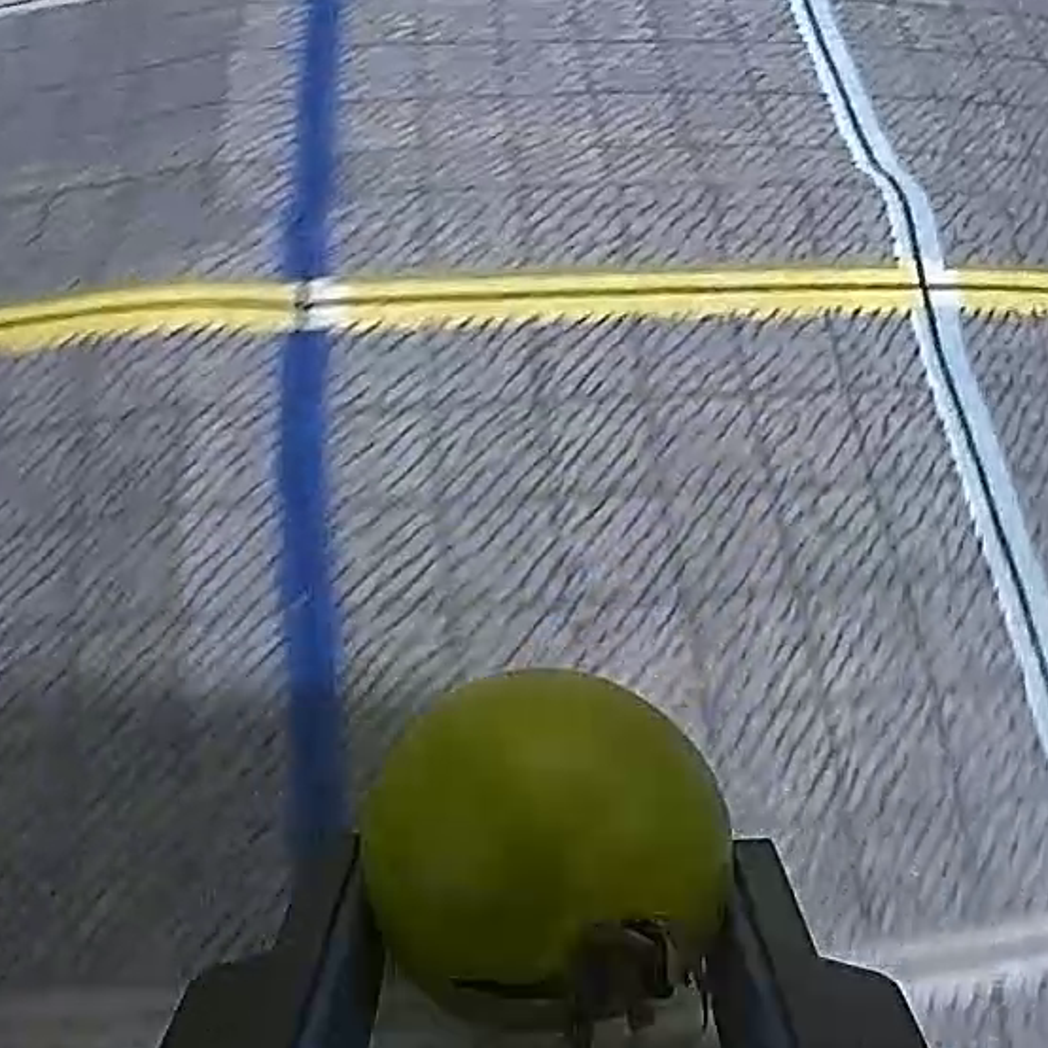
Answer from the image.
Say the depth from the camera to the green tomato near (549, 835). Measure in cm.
9.3 centimetres
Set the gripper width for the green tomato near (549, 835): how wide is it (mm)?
32 millimetres
